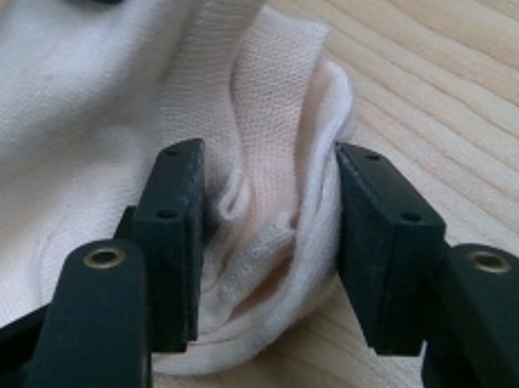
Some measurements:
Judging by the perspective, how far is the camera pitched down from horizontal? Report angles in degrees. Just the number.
62
